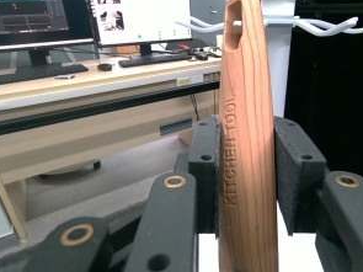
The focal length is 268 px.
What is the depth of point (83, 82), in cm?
133.6
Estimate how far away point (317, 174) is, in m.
0.074
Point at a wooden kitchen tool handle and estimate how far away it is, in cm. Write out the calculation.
Pixel: (245, 130)
Opposite edges: (221, 130), (273, 130)
Span in pixels = 273 − 221 = 52 px
Actual span ≈ 1.8 cm
Distance = focal length × actual span ÷ span in pixels = 268 × 1.8 ÷ 52 = 9.3 cm
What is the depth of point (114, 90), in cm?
141.1
